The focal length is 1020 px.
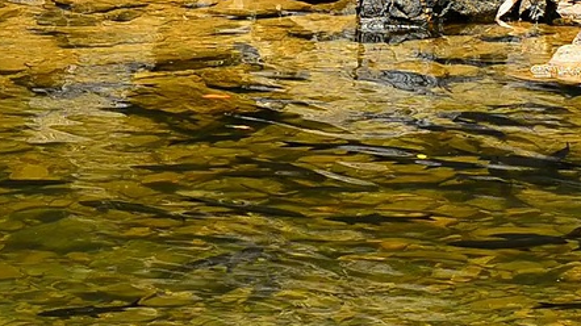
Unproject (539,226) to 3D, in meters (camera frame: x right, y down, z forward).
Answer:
(1.15, 0.29, 4.66)

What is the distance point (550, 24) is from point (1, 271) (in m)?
8.13

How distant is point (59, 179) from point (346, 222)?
1529 mm

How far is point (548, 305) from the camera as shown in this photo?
3.80 metres

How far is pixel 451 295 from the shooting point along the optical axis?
3877mm

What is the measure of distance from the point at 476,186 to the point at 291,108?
198 centimetres

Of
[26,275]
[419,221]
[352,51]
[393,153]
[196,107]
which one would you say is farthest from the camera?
[352,51]

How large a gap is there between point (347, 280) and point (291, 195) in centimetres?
112

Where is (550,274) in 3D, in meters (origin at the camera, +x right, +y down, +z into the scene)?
(1.06, 0.45, 4.11)

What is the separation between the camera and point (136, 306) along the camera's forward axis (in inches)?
146

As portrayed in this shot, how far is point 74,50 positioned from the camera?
28.7ft

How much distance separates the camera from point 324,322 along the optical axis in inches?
142

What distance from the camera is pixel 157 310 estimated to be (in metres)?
3.68

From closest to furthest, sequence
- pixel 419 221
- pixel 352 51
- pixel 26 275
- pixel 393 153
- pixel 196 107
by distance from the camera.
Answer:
pixel 26 275, pixel 419 221, pixel 393 153, pixel 196 107, pixel 352 51

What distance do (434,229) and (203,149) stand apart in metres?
1.74

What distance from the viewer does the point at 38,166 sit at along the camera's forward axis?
17.7 feet

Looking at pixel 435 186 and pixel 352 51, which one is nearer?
pixel 435 186

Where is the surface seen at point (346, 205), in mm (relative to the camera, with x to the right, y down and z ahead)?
(271, 207, 4911)

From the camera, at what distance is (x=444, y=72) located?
835cm

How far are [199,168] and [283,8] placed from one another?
6.23 metres

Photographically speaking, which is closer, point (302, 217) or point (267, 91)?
point (302, 217)

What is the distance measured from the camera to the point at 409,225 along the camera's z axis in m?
4.66

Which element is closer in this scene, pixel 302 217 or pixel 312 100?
pixel 302 217
